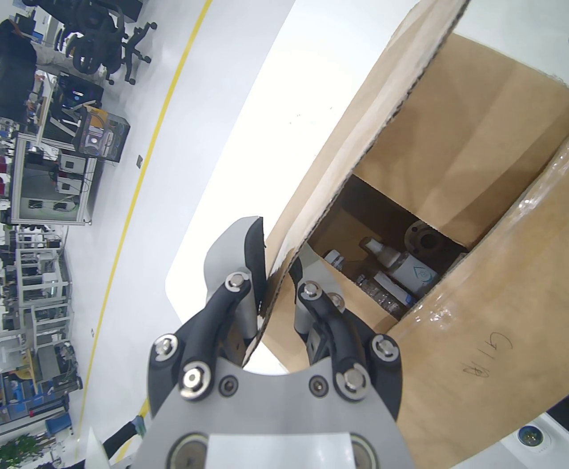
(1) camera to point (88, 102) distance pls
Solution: Roughly 9.3 ft.
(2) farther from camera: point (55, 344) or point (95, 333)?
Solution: Point (55, 344).
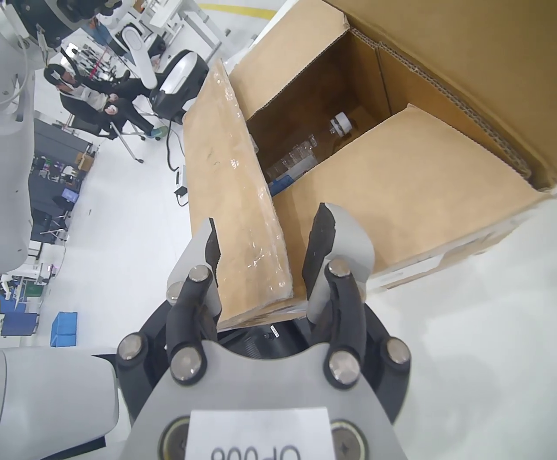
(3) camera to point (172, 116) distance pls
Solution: Roughly 6.7 ft.
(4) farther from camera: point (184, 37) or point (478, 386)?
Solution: Point (184, 37).
